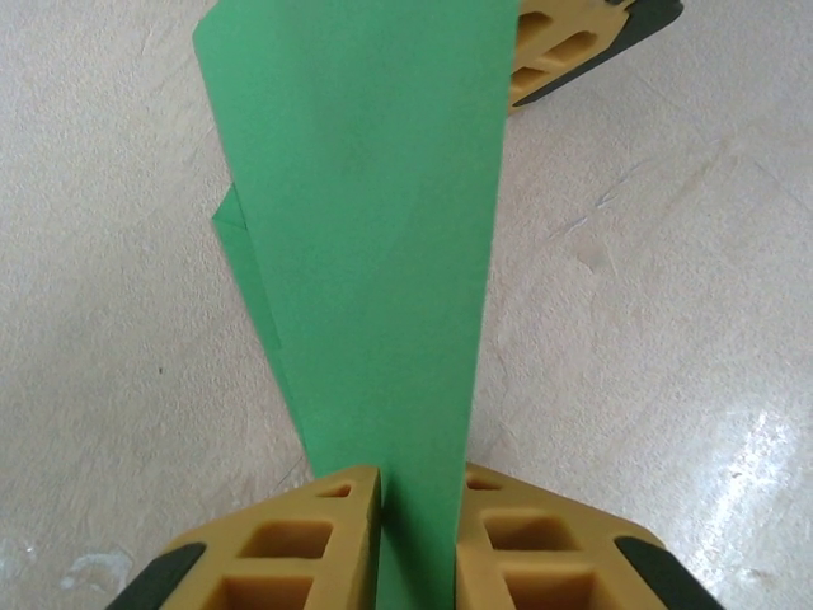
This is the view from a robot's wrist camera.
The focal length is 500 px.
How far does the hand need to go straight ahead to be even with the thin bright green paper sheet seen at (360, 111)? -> About 3.3 cm, forward only.
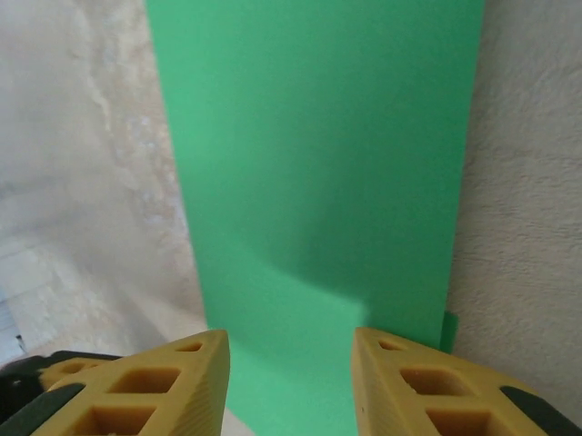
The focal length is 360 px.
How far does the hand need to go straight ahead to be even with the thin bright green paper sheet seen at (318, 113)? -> About 2.1 cm, forward only.
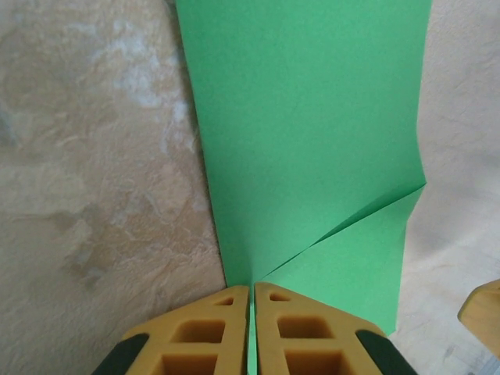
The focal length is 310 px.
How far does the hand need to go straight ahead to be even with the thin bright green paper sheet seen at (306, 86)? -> About 1.8 cm, forward only.
